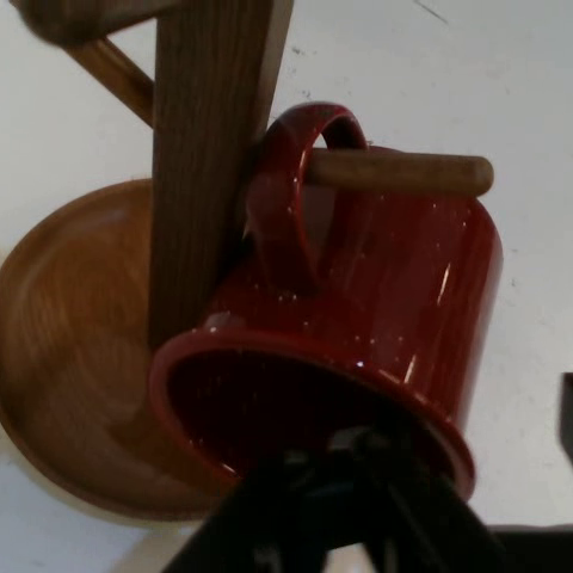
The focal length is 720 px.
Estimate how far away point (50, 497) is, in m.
0.266
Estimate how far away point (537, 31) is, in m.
0.479
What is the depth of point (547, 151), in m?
0.423
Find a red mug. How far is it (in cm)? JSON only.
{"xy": [346, 321], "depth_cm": 18.7}
